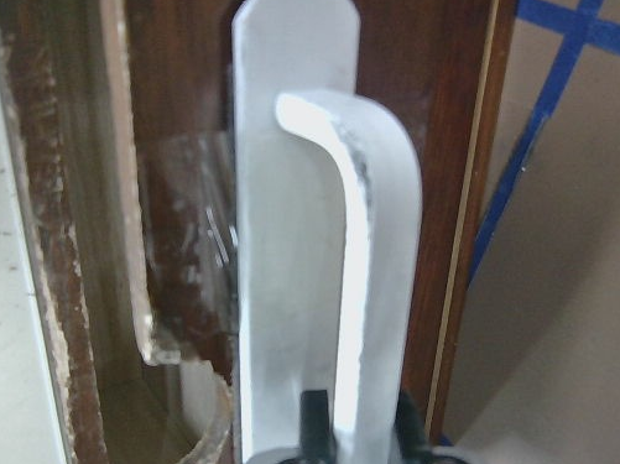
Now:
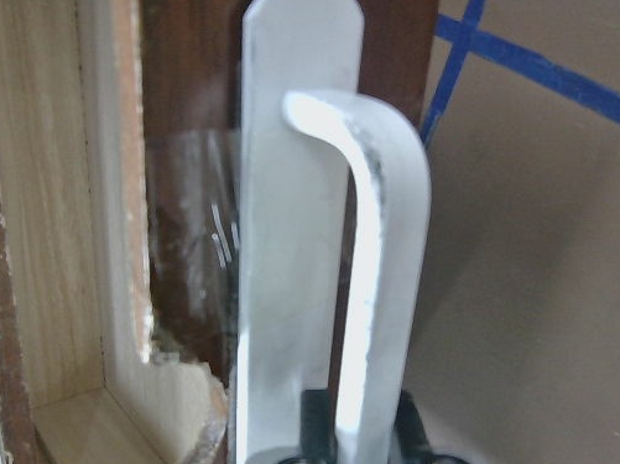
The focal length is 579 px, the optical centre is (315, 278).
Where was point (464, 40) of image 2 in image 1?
[580, 31]
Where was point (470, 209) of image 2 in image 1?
[584, 223]
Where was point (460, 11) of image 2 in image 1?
out of view
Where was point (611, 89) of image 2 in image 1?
out of view
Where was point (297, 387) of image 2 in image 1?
moved
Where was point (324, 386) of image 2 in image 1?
moved
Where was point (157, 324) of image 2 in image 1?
moved
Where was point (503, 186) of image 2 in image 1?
out of view
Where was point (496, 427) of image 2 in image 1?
out of view
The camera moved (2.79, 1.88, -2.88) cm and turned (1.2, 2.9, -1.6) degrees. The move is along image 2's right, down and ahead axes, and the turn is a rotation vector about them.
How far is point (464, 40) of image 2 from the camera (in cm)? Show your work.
Same point in image 1: (580, 31)
Lens distortion: small
With the camera's turn undone = (580, 31) rotated by (-1.2, -2.9, 1.6) degrees = (550, 57)
Parallax in x = 550 − 464 = 86 px
Pixels from centre = 550 − 315 = 235 px
Depth = (focal length × move right − pixels from centre × move ahead) / parallax = (579 × 2.79 − 235 × (-2.88)) / 86 = (1615.41 − (-676.8)) / 86 = 2292.21 / 86 = 26.7 cm
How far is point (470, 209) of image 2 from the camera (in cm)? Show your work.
Same point in image 1: (584, 223)
Lens distortion: small
With the camera's turn undone = (584, 223) rotated by (-1.2, -2.9, 1.6) degrees = (550, 243)
Parallax in x = 550 − 470 = 80 px
Pixels from centre = 550 − 315 = 235 px
Depth = (focal length × move right − pixels from centre × move ahead) / parallax = (579 × 2.79 − 235 × (-2.88)) / 80 = (1615.41 − (-676.8)) / 80 = 2292.21 / 80 = 28.7 cm
